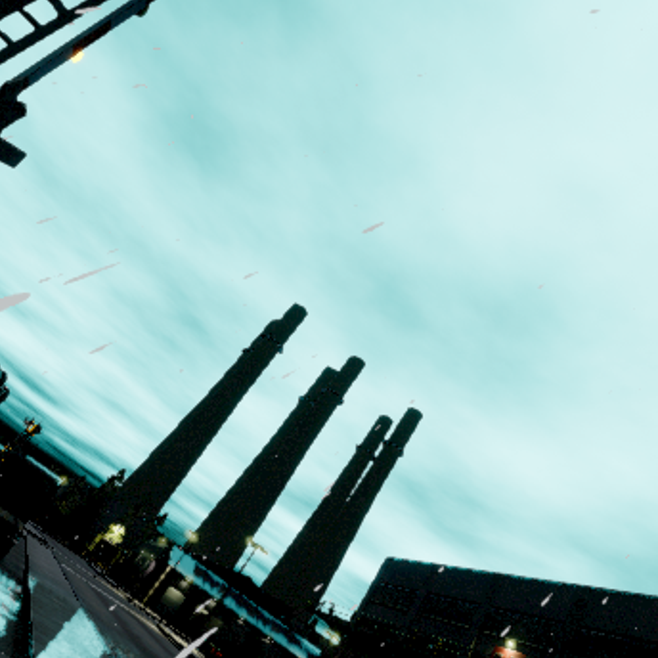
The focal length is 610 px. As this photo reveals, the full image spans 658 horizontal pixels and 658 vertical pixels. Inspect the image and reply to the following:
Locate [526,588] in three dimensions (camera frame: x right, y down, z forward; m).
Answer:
(13.59, 17.27, 39.62)

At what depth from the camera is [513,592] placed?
40434 mm

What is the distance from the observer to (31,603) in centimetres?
1793

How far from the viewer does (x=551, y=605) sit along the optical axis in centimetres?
3683

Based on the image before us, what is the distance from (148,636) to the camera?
134ft

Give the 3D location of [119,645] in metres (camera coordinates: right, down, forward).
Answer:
(-7.82, 12.33, 25.21)

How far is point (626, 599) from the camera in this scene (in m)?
32.6

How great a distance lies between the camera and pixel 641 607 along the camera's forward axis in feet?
103

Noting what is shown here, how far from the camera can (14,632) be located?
15.8 meters

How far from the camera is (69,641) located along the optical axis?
52.1 feet

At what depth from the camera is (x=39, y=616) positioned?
1652cm
